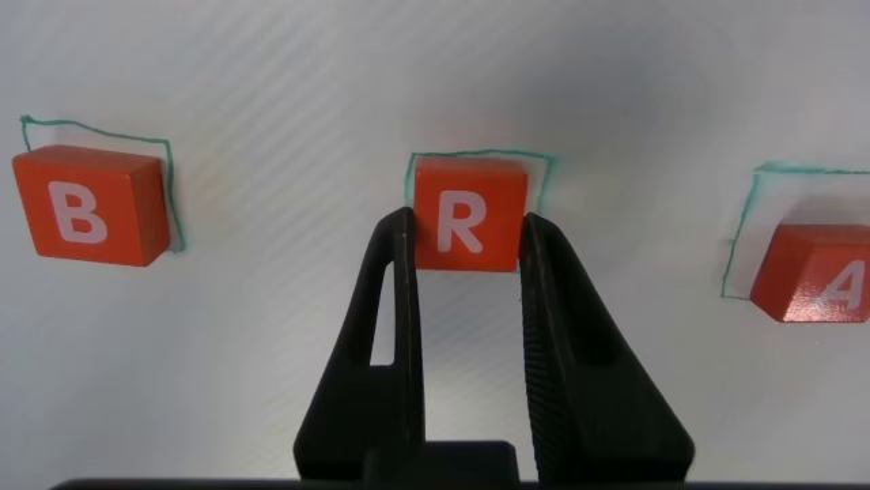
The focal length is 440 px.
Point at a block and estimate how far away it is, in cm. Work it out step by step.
Location: (89, 189)
Opposite edges: (85, 259), (97, 150)
Apparent size = sqrt((97 - 85)^2 + (259 - 150)^2) = 110 px
Real size: about 3.1 cm
Distance = focal length * real size / apparent size = 440 * 3.1 / 110 = 12.4 cm
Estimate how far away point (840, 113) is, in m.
0.127
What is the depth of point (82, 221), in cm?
11.9
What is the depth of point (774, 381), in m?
0.173
